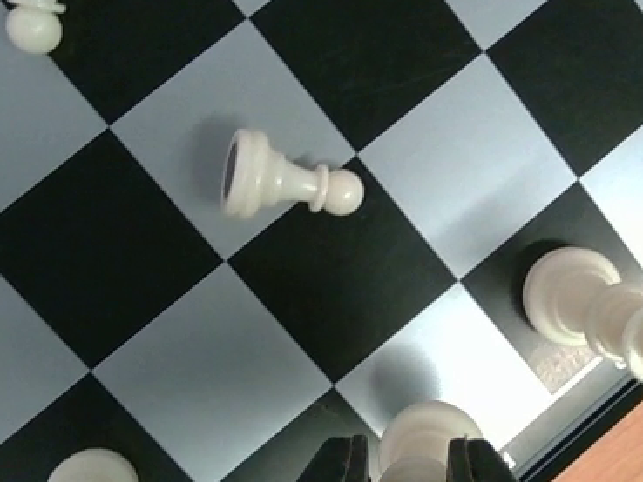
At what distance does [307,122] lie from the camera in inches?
5.01

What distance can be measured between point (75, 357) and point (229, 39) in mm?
64

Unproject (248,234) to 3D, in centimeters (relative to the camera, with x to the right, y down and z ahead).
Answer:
(-1.3, -0.1, 12.9)

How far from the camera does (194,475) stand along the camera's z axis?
0.133m

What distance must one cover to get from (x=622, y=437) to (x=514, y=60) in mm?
92

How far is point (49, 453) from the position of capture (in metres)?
0.131

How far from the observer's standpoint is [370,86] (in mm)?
127

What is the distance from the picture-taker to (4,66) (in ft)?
0.408

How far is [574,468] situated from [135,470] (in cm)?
9.7

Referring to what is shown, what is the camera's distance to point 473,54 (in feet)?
0.418

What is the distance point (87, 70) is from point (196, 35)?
2.0 centimetres

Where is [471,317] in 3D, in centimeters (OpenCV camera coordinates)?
(3.0, 1.5, 13.2)

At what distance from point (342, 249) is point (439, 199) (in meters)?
0.021

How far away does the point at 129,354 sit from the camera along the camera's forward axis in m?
0.130

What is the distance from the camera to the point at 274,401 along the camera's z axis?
13.2cm

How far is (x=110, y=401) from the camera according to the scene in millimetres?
131

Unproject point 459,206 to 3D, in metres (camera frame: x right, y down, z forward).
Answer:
(0.027, -0.007, 0.130)

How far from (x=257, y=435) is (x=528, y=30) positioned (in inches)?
3.70
